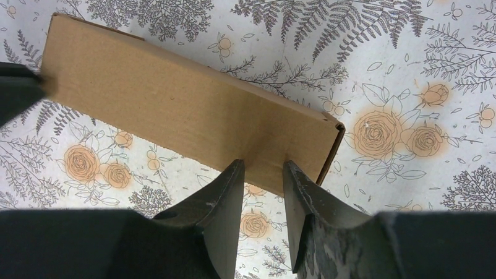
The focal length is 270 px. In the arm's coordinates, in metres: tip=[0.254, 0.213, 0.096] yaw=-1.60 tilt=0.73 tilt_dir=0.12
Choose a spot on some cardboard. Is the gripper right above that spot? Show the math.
Cardboard: pixel (139, 87)
Spot straight below the gripper: (264, 165)
Gap right in the picture ≈ -0.071 m
Gap up in the picture ≈ 0.044 m
Picture right, in the arm's axes = (cos(yaw), sin(yaw)) = (cos(-1.60), sin(-1.60)) = (-0.029, -1.000)
Picture up, in the arm's axes = (-sin(yaw), cos(yaw)) = (1.000, -0.029)
Move = gap right × picture right + gap up × picture up = -0.071 × (-0.029, -1.000) + 0.044 × (1.000, -0.029) = (0.046, 0.070) m
New position = tip + move = (0.254, 0.213) + (0.046, 0.070) = (0.300, 0.283) m
Distance to move = √(0.046² + 0.070²) = 0.084 m
Lined up (within 0.02 m)? 0.084 ≥ 0.02, so no
